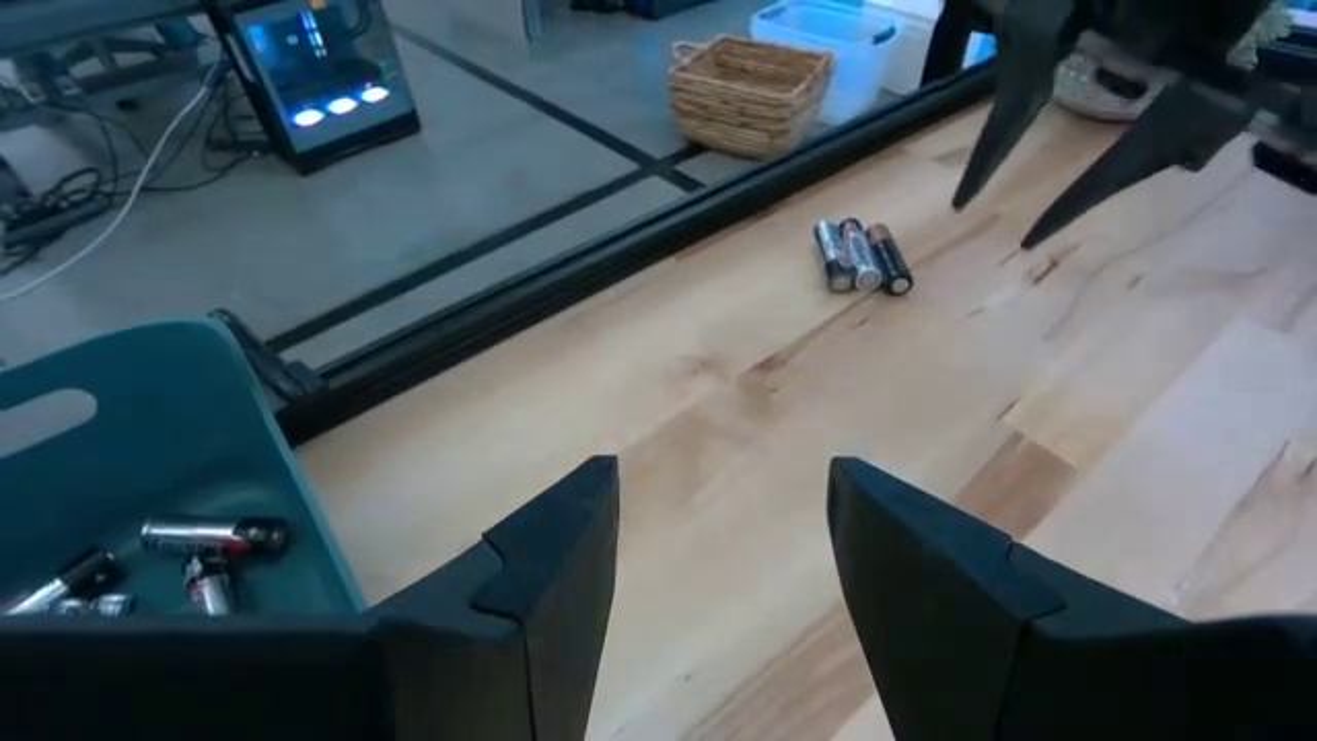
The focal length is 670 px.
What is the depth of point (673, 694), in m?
0.210
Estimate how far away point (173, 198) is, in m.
2.179
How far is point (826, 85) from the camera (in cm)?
210.8
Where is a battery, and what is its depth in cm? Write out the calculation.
Pixel: (186, 536)
Opposite edges: (140, 536), (287, 536)
Size in the image = 287 - 140 = 147 px
Real size: about 5.2 cm
Distance from the camera = focal length * real size / size in the image = 670 * 5.2 / 147 = 23.7 cm
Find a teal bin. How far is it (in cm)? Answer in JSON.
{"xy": [138, 433], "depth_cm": 23.7}
